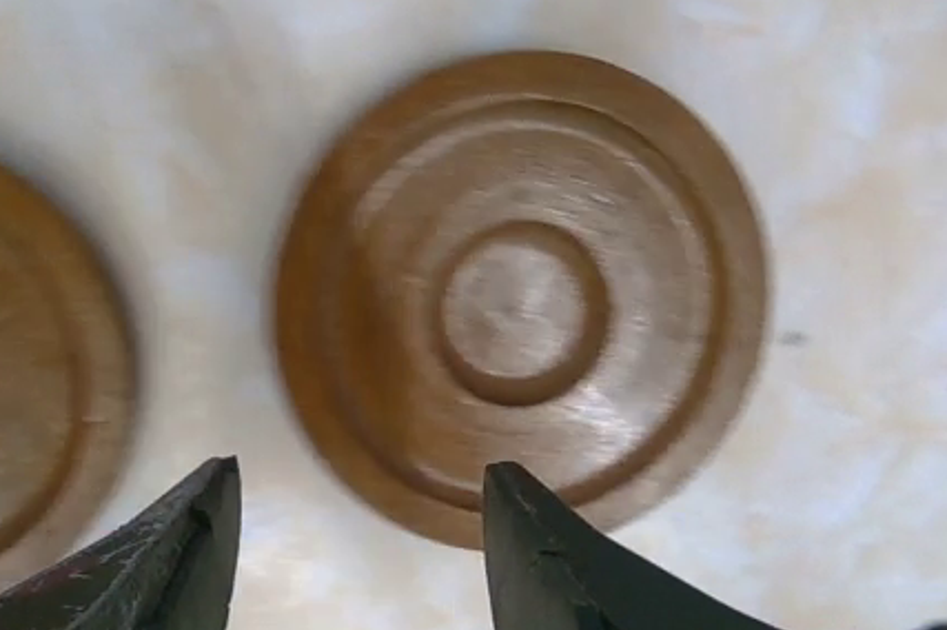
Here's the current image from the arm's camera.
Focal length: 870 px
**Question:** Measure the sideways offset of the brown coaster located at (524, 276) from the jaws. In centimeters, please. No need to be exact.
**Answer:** Something like 3 centimeters right.

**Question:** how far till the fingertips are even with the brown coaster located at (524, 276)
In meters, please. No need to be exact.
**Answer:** Approximately 0.06 meters.

